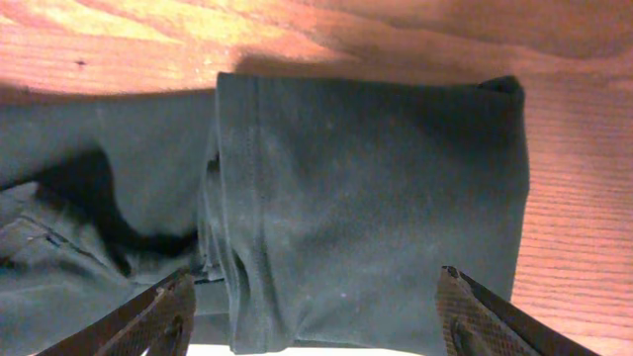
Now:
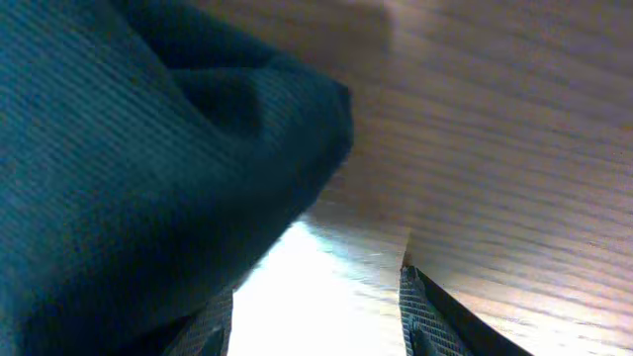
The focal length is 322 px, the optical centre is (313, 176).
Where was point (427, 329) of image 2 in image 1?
on the gripper
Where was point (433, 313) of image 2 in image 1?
on the gripper
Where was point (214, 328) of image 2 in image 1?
on the gripper
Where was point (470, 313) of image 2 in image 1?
on the gripper
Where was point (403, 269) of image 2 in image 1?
on the gripper
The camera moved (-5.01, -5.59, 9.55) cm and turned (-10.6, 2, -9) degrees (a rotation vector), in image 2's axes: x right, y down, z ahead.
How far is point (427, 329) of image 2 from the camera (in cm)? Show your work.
In image 1: it moves with the camera, so can't triangulate
Depth ≈ 7.2 cm
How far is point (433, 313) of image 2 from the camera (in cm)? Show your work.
In image 1: it moves with the camera, so can't triangulate
Depth ≈ 6.9 cm
